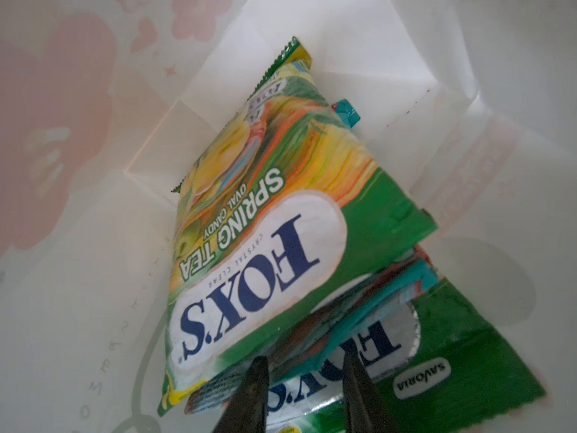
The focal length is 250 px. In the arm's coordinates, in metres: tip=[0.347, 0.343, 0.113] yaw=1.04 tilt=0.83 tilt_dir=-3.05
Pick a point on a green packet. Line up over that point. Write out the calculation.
Green packet: at (450, 375)
Where the gripper would land: (311, 364)
Error right in the image ≈ 0.047 m
Error up in the image ≈ -0.005 m
Image right, in the arm's axes = (cos(yaw), sin(yaw)) = (cos(1.04), sin(1.04)) = (0.506, 0.862)
Image up, in the arm's axes = (-sin(yaw), cos(yaw)) = (-0.862, 0.506)
Move = error right · image right + error up · image up = 0.047 · (0.506, 0.862) + (-0.005) · (-0.862, 0.506) = (0.028, 0.038) m
New position = tip + move = (0.347, 0.343) + (0.028, 0.038) = (0.375, 0.381) m
Distance to move = √(0.028² + 0.038²) = 0.047 m
Lined up already (within 0.02 m)? 0.047 ≥ 0.02, so no
